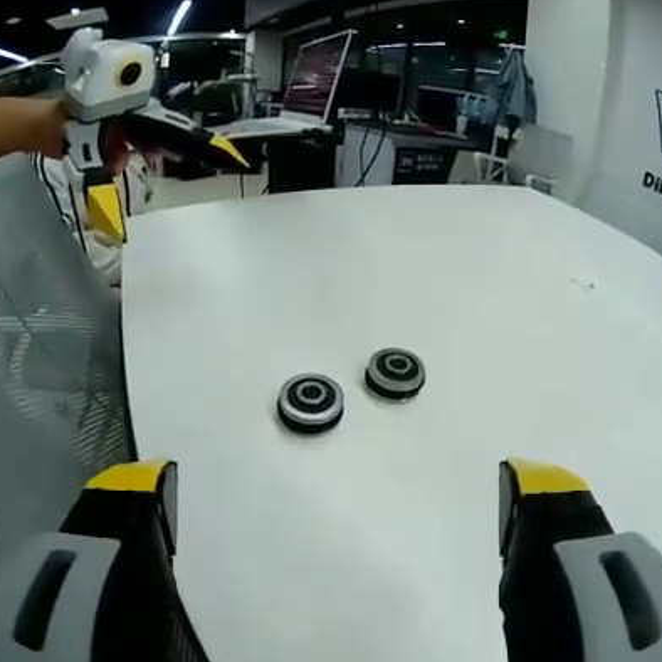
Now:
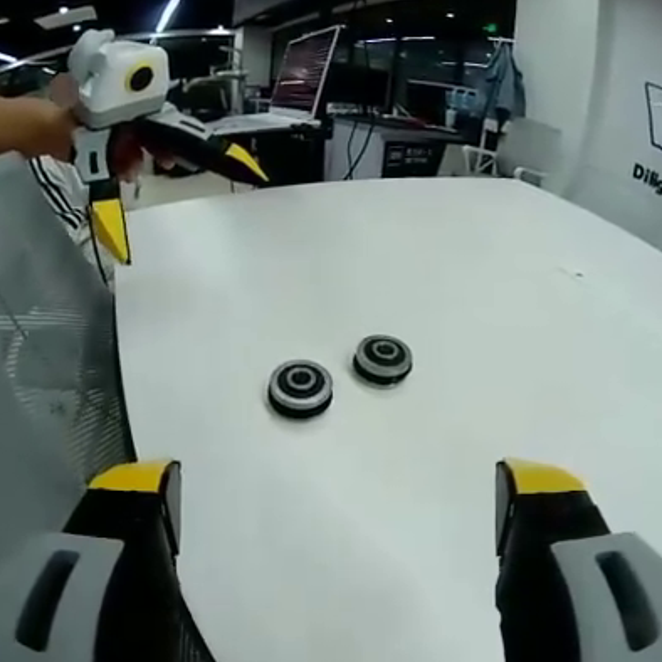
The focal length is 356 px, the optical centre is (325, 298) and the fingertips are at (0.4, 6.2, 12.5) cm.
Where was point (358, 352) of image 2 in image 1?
[370, 365]
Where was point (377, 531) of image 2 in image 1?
[385, 547]
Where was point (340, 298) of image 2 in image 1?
[351, 308]
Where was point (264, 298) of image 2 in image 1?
[273, 306]
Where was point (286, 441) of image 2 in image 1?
[295, 454]
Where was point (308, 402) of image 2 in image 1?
[318, 417]
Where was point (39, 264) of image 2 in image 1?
[46, 265]
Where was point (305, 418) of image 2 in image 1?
[315, 433]
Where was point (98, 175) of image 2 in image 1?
[91, 163]
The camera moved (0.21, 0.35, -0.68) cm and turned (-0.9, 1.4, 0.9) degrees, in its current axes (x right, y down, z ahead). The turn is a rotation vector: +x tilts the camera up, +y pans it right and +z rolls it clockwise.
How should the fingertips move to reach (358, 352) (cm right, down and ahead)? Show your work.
In image 1: (370, 365)
Lens distortion: small
Without the rotation = (370, 365) rotated by (0.9, -1.4, -0.9) degrees = (362, 358)
Parallax in y = 358 − 352 = 6 px, too small to triangulate
Estimated depth ≈ 25.9 cm
Right of the camera = (x − centre x) × depth / focal length = (358 − 325) × 25.9 / 356 = 2.4 cm
Down from the camera = (y − centre y) × depth / focal length = (352 − 298) × 25.9 / 356 = 3.9 cm
From the fingertips = (right, down, depth) − fingertips = (2.4, 3.9, 25.9) − (0.4, 6.2, 12.5) = (2.0, -2.3, 13.4) cm
Between the fingers? no
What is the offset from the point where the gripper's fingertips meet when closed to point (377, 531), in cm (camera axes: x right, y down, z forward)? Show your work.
In image 1: (385, 547)
Lens distortion: too large to triangulate
Estimated depth ≈ 16.0 cm
Right of the camera ≈ 2.8 cm
Down from the camera ≈ 12.5 cm
From the fingertips = (right, down, depth) − fingertips = (2.8, 12.5, 16.0) − (0.4, 6.2, 12.5) = (2.4, 6.3, 3.5) cm
Between the fingers? no
